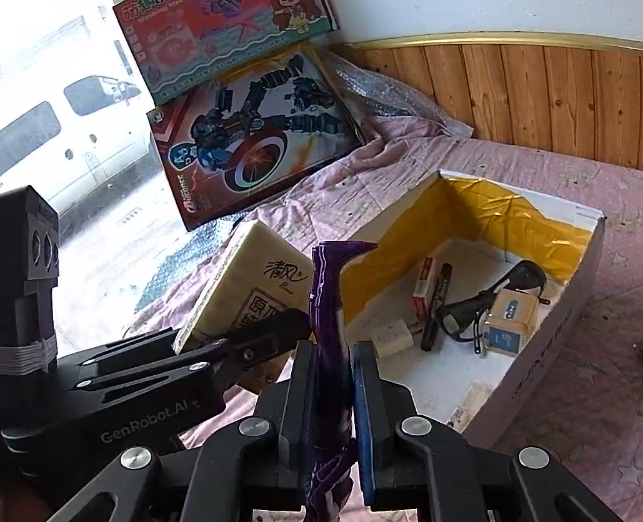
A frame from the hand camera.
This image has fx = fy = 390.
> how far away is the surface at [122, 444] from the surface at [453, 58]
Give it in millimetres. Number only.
811
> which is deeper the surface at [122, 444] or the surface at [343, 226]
surface at [343, 226]
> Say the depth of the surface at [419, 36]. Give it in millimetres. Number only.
674
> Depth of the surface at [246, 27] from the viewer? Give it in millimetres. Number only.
780
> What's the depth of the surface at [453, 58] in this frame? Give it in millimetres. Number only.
674
